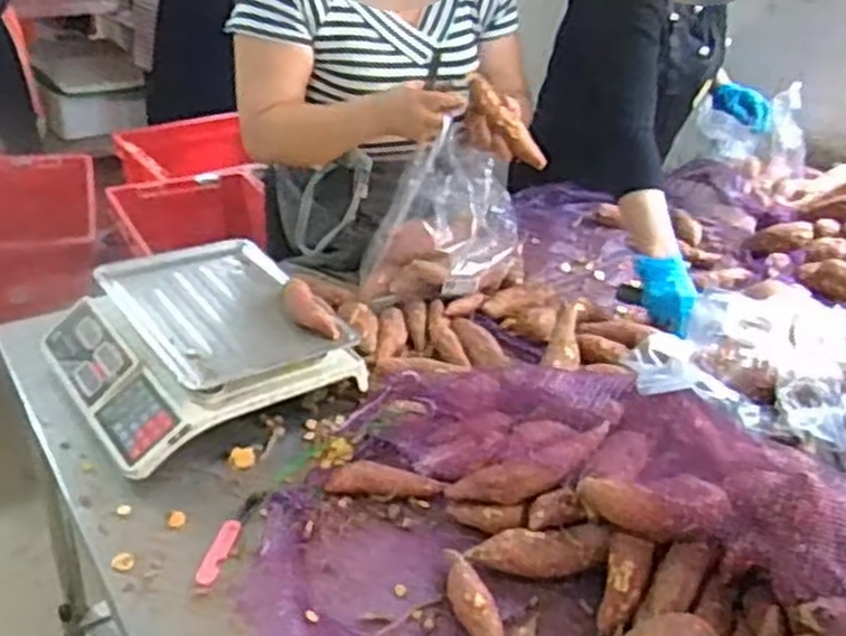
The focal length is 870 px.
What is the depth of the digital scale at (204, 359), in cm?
115.5
